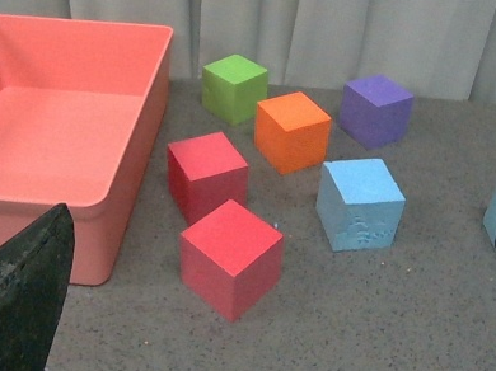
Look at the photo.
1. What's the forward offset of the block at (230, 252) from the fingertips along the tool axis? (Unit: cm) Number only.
21.0
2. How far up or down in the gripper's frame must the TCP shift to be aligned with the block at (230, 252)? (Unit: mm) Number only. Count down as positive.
208
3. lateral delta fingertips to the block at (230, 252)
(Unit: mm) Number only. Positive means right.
-13
